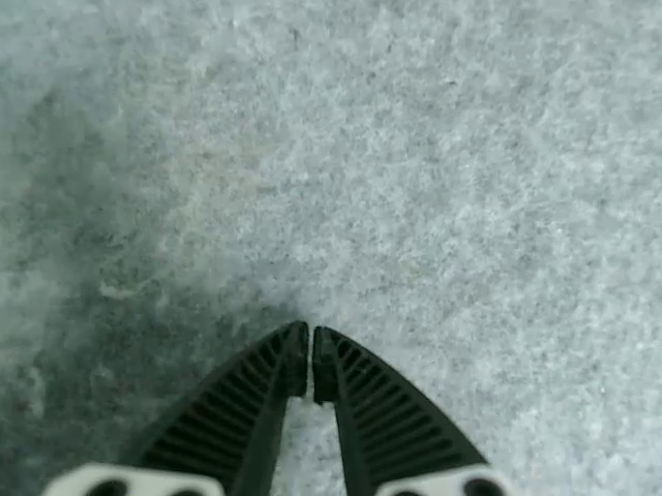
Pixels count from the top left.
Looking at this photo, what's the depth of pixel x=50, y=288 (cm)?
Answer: 13.4 centimetres
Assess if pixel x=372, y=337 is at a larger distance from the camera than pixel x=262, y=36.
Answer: No
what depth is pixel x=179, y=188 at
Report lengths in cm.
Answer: 14.0 centimetres
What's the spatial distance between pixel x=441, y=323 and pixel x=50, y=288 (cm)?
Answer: 11.1 centimetres
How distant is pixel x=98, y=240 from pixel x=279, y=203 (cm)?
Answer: 5.4 centimetres
